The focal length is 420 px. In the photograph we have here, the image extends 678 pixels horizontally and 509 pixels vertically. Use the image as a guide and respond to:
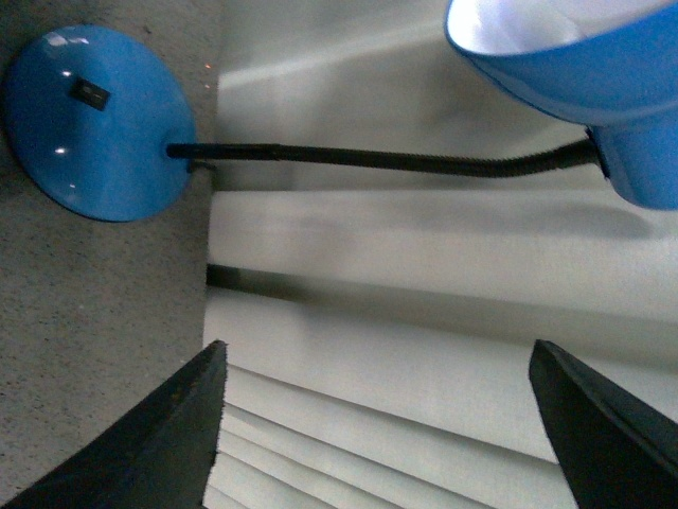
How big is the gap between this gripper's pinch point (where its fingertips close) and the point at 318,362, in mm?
237

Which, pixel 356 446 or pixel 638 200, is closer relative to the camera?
pixel 638 200

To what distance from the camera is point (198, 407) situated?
0.263ft

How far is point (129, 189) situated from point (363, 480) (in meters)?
0.279

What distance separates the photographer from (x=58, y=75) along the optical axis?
0.892 feet

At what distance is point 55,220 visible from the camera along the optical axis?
11.52 inches

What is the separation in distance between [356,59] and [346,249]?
0.144 meters

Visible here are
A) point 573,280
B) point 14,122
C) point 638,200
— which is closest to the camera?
point 638,200

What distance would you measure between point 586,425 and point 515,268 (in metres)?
0.186

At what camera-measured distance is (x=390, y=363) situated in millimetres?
297

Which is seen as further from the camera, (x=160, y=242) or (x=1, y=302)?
(x=160, y=242)

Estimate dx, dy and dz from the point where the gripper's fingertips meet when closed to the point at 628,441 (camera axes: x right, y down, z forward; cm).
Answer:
(4.1, 0.8, -3.0)

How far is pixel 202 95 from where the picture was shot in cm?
39.2

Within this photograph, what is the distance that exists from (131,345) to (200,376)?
1.018 feet

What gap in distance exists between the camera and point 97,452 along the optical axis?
0.206 feet

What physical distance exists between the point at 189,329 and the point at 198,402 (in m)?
0.342

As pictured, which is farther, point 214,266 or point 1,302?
point 214,266

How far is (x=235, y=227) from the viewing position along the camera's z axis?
1.287 feet

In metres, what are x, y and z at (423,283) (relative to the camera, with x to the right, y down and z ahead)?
(0.058, 0.017, 0.295)

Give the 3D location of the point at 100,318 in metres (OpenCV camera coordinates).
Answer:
(-0.186, 0.046, 0.325)

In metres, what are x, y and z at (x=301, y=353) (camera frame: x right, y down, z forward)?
(-0.031, 0.076, 0.340)

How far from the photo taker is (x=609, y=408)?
0.245 ft

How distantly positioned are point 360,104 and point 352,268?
5.12 inches

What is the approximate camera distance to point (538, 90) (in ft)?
0.409

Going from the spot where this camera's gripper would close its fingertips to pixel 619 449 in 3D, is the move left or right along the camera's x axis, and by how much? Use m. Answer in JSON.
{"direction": "right", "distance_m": 0.041}

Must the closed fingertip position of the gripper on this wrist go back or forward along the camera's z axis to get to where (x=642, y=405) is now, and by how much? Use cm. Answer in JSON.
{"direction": "back", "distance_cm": 2.5}

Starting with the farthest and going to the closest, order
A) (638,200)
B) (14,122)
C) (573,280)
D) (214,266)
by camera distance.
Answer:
(214,266) → (14,122) → (573,280) → (638,200)
